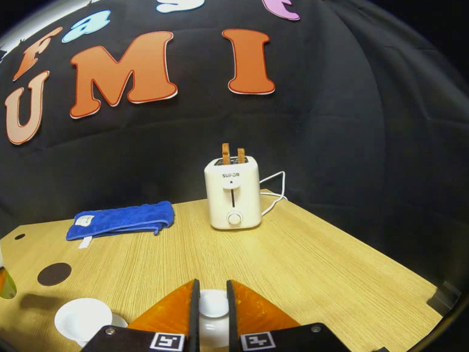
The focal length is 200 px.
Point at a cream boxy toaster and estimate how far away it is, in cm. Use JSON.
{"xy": [234, 176], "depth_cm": 42.5}
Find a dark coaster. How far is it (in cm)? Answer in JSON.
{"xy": [55, 272], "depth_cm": 31.6}
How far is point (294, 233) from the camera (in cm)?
39.8
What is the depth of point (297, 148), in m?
0.672
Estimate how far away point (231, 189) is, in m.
0.435
